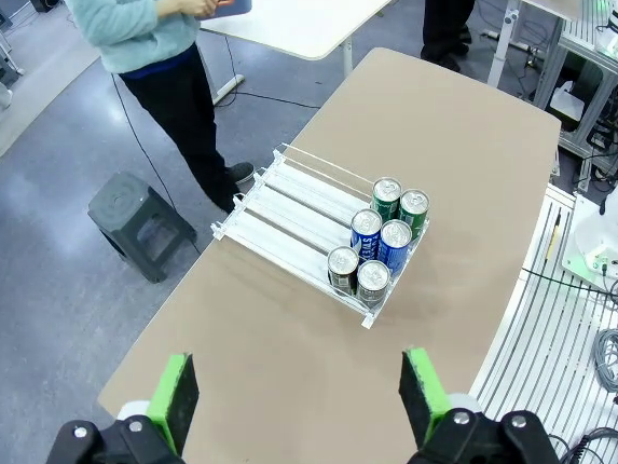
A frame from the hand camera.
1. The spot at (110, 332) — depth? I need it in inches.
65.2
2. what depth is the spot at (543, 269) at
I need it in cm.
84.6
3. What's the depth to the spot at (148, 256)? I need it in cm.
163.3
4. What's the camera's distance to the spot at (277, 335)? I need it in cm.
70.3
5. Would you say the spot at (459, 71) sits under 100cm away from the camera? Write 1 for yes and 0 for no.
0
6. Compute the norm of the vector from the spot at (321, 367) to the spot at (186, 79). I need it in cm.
94.2
